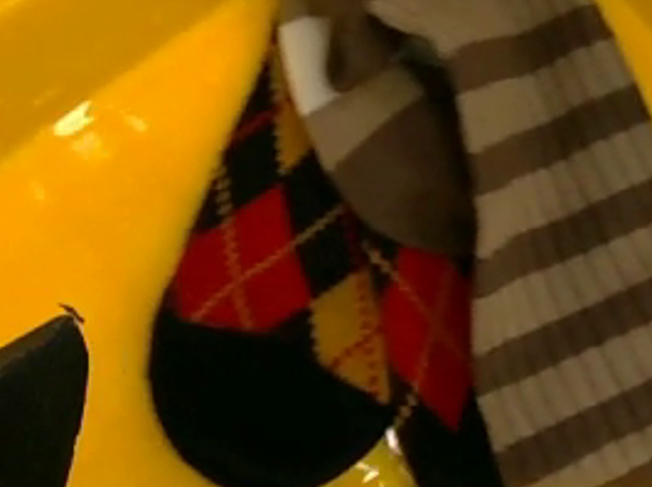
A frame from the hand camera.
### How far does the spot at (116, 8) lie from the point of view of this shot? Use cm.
approximately 25.2 centimetres

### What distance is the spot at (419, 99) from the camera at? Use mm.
approximately 249 millimetres

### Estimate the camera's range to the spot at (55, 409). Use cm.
approximately 13.9 centimetres

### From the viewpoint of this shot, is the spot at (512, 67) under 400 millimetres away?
yes

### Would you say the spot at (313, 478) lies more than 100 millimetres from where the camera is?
yes

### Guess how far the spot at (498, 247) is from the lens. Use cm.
approximately 23.4 centimetres

